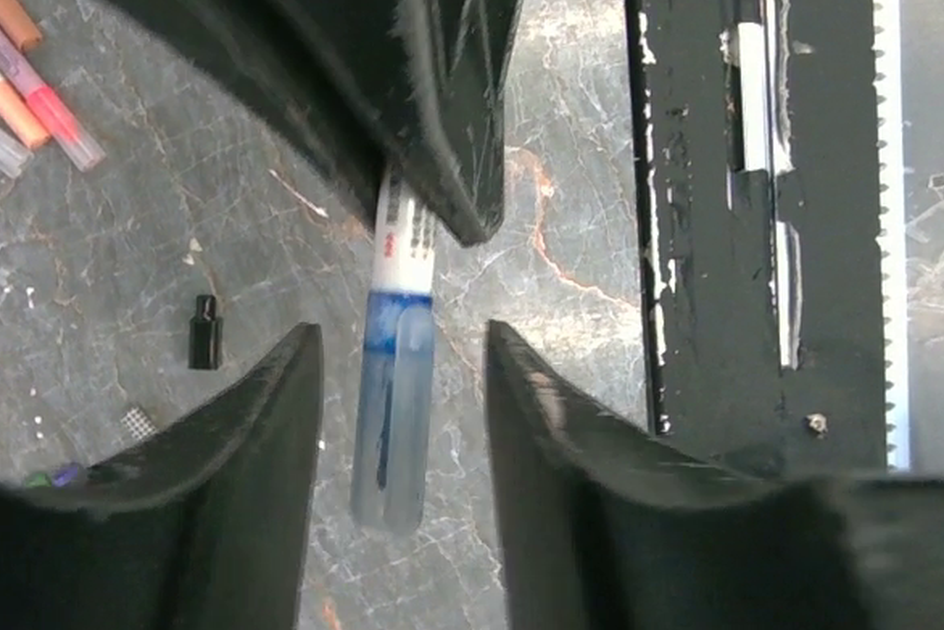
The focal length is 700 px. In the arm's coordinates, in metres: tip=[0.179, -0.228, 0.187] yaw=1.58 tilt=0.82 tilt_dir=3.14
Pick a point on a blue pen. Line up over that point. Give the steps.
Blue pen: pixel (387, 456)
Going straight down, the gripper lands at: (401, 337)
Offset right in the image ~ -0.003 m
Offset up in the image ~ -0.015 m
Image right, in the arm's axes = (cos(yaw), sin(yaw)) = (cos(1.58), sin(1.58)) = (-0.009, 1.000)
Image up, in the arm's axes = (-sin(yaw), cos(yaw)) = (-1.000, -0.009)
Move = offset right * image right + offset up * image up = -0.003 * (-0.009, 1.000) + (-0.015) * (-1.000, -0.009) = (0.015, -0.003) m
Target = tip + move = (0.179, -0.228) + (0.015, -0.003) = (0.194, -0.231) m
Length of the move = sqrt(0.015**2 + (-0.003)**2) = 0.015 m
Lined up already (within 0.02 m)? 0.015 < 0.02, so yes
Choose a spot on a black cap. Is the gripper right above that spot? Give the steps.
Black cap: pixel (207, 348)
Going straight down, the gripper lands at: (401, 337)
Offset right in the image ~ -0.086 m
Offset up in the image ~ -0.036 m
Image right, in the arm's axes = (cos(yaw), sin(yaw)) = (cos(1.58), sin(1.58)) = (-0.009, 1.000)
Image up, in the arm's axes = (-sin(yaw), cos(yaw)) = (-1.000, -0.009)
Move = offset right * image right + offset up * image up = -0.086 * (-0.009, 1.000) + (-0.036) * (-1.000, -0.009) = (0.037, -0.086) m
Target = tip + move = (0.179, -0.228) + (0.037, -0.086) = (0.216, -0.314) m
Length of the move = sqrt(0.037**2 + (-0.086)**2) = 0.094 m
Lined up (within 0.02 m)? 0.094 >= 0.02, so no
